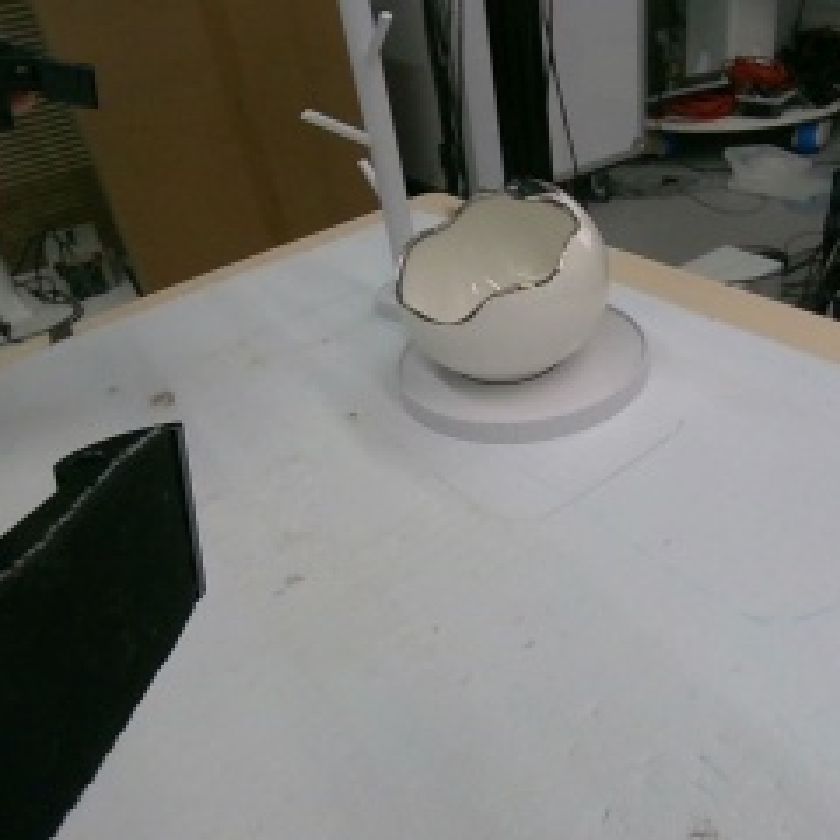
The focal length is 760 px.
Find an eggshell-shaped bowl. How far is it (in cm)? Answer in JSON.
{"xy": [498, 306], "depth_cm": 41.8}
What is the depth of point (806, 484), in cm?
38.3
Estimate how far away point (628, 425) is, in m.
0.45
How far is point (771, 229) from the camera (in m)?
2.27
